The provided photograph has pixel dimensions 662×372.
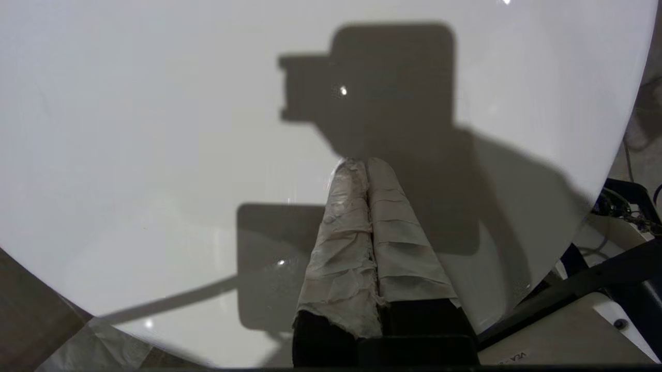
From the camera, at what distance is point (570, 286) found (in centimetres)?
31.0

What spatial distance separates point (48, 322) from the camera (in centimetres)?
49.8

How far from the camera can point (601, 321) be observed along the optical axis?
0.270 meters

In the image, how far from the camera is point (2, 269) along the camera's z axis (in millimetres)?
475

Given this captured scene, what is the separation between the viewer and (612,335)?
26.1cm

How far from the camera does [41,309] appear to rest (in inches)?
19.56
